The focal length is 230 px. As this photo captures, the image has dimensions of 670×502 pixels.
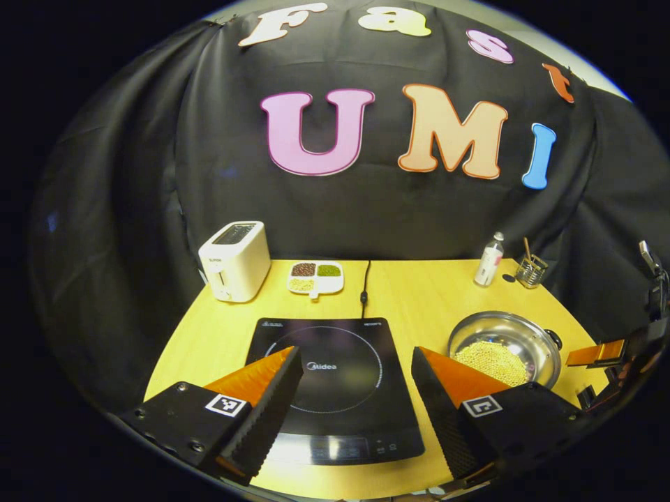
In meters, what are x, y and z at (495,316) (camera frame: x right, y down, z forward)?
(0.315, 0.149, 0.340)

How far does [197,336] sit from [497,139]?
38.79 inches

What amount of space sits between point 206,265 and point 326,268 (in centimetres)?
34.6

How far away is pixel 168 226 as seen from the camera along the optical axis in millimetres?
610

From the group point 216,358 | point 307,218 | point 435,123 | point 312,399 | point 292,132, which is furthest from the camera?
point 307,218

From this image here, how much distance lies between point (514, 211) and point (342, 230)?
597 mm

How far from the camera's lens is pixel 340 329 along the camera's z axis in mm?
400

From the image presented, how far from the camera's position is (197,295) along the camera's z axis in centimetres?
77.3

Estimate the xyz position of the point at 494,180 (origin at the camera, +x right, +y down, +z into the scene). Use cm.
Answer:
(47.2, -25.0, 51.6)

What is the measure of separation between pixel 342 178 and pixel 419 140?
0.240m

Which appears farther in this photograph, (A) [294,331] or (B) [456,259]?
(B) [456,259]

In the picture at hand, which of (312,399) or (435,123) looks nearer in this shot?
(312,399)

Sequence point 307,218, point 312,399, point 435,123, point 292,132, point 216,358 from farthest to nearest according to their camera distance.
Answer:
point 307,218 → point 292,132 → point 435,123 → point 216,358 → point 312,399

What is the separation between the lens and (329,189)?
1.961 ft

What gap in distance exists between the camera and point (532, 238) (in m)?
0.607

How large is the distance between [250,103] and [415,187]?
0.553 m

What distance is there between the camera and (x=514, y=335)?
0.317m

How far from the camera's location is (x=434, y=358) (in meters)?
0.116

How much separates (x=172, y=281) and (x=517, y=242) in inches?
50.83

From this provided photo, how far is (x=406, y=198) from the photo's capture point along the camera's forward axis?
590 mm

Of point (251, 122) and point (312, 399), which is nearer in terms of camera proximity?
point (312, 399)

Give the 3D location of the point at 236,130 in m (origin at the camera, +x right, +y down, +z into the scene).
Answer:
(-0.292, -0.392, 0.510)

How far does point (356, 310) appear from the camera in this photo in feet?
1.677
